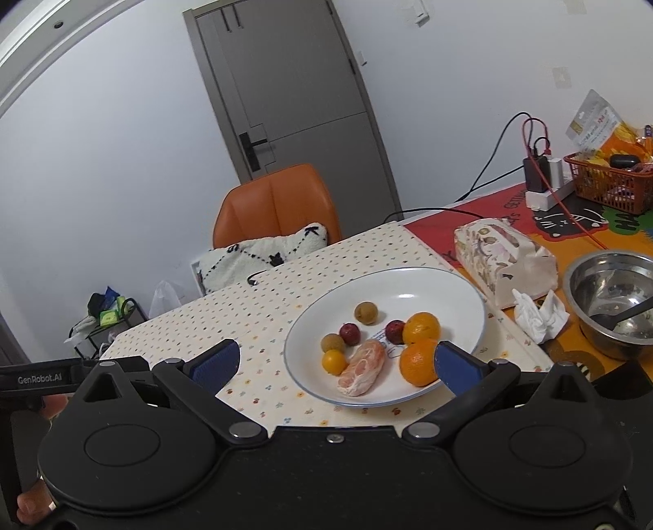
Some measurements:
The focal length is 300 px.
1. Does the spot at (503, 92) or the spot at (417, 45) sit farther from the camera?
The farther one is the spot at (417, 45).
2. Does the spot at (278, 330) or the spot at (229, 176) sit farther from the camera?
The farther one is the spot at (229, 176).
3. Does the spot at (132, 257) or the spot at (584, 247) sit farther from the camera?
The farther one is the spot at (132, 257).
4. How far is the spot at (280, 371) from the spot at (132, 257)?
Straight line: 71.8 inches.
5. Find the depth of the spot at (280, 371).
Depth: 13.2 inches.
